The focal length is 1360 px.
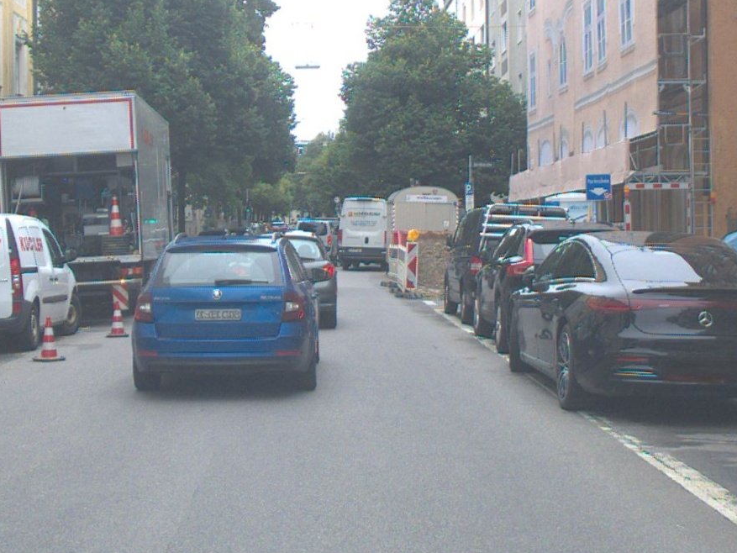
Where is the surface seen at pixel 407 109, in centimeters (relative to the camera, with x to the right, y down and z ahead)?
(165, -665, 5673)

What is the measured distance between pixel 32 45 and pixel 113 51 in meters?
3.90

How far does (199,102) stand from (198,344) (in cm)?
2970

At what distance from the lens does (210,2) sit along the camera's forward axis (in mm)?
42299

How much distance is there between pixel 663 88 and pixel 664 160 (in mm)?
5446

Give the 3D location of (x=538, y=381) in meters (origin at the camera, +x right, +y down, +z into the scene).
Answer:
(1.73, 1.02, 14.07)

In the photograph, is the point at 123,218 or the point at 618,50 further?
the point at 618,50

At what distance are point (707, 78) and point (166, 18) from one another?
1694 centimetres

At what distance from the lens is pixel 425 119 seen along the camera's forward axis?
2234 inches

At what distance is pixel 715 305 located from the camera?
1112 centimetres

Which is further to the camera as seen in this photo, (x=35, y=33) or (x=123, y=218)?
(x=35, y=33)

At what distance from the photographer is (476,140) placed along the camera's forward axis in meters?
58.6

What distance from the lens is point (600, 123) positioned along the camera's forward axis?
38.4m

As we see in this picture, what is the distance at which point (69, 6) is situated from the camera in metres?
42.1

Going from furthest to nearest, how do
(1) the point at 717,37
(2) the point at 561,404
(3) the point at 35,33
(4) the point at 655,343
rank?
(3) the point at 35,33
(1) the point at 717,37
(2) the point at 561,404
(4) the point at 655,343

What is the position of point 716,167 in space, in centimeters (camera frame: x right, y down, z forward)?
(806, -242, 3190)

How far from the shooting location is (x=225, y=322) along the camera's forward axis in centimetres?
1201

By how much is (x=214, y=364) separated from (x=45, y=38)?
3229 cm

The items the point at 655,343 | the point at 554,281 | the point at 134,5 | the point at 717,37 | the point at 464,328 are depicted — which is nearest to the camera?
the point at 655,343

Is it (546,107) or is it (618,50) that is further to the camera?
(546,107)

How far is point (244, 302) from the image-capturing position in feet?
39.5

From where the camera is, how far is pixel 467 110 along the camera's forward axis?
192ft

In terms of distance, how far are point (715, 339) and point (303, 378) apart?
12.5ft
